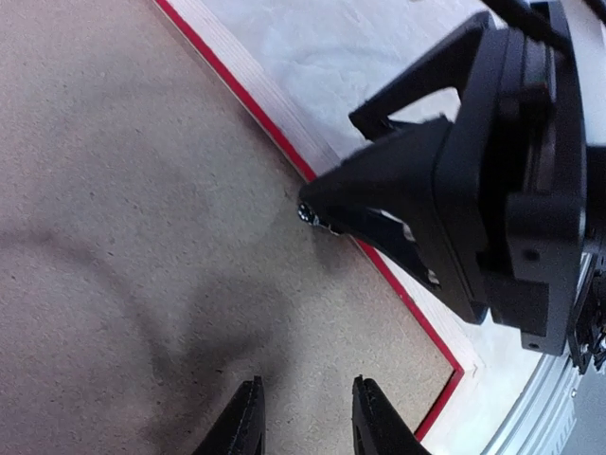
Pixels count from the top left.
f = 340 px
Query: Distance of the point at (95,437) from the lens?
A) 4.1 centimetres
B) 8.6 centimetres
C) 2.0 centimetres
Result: B)
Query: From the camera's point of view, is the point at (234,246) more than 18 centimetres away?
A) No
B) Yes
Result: A)
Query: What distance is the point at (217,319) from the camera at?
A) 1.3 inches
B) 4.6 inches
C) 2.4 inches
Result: B)
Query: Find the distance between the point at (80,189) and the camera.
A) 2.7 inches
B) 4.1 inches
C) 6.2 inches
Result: B)
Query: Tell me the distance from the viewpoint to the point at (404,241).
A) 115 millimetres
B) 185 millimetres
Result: A)
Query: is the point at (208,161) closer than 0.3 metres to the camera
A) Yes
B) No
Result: A)
